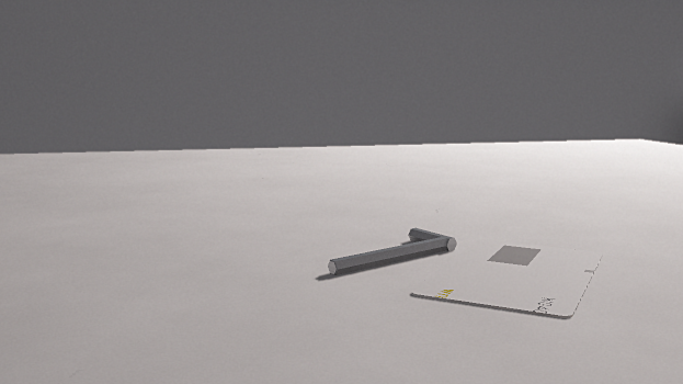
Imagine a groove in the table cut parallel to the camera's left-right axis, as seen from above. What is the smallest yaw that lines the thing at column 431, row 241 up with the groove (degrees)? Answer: 37
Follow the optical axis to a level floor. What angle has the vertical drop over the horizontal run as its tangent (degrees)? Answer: 10
